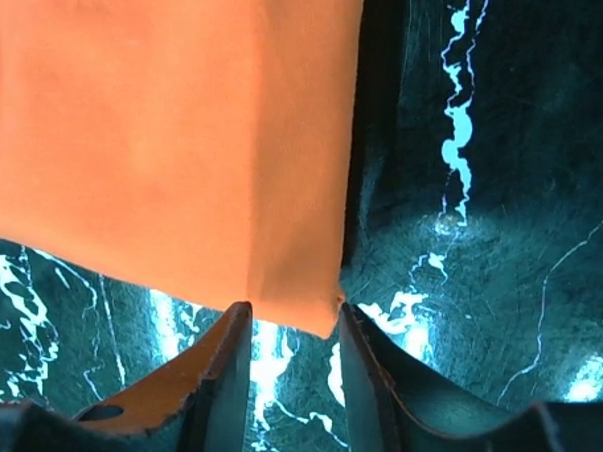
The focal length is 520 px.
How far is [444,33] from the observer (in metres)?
0.13

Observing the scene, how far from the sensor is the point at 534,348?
0.555 ft

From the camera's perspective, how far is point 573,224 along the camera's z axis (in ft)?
0.47

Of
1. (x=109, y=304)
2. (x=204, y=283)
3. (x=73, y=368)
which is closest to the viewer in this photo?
(x=204, y=283)

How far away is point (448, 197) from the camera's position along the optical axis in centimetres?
15.1

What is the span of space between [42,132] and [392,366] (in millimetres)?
122

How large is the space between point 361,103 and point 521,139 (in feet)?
0.14

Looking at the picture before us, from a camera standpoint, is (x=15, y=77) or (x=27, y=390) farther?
(x=27, y=390)

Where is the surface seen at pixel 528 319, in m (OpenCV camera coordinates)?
(0.073, 0.030, 0.164)

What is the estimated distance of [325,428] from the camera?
0.756ft

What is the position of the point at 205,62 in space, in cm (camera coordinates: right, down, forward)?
(-2.4, -4.1, 13.2)

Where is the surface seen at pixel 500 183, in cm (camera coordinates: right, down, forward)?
(5.5, -1.2, 14.4)

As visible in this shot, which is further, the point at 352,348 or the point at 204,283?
the point at 204,283

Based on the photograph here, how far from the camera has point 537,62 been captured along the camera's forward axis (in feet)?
0.41

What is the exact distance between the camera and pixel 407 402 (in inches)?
3.01

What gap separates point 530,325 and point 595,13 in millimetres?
94

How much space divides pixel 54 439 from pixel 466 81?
0.12 m

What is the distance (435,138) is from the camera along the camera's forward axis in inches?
5.63

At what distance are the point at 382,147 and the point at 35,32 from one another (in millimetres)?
101

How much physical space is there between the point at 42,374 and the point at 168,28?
9.36 inches

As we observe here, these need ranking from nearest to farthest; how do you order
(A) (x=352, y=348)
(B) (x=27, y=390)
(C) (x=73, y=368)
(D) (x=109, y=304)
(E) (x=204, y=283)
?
(A) (x=352, y=348), (E) (x=204, y=283), (D) (x=109, y=304), (C) (x=73, y=368), (B) (x=27, y=390)

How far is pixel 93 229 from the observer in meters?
0.16

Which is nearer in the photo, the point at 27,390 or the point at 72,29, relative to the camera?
the point at 72,29
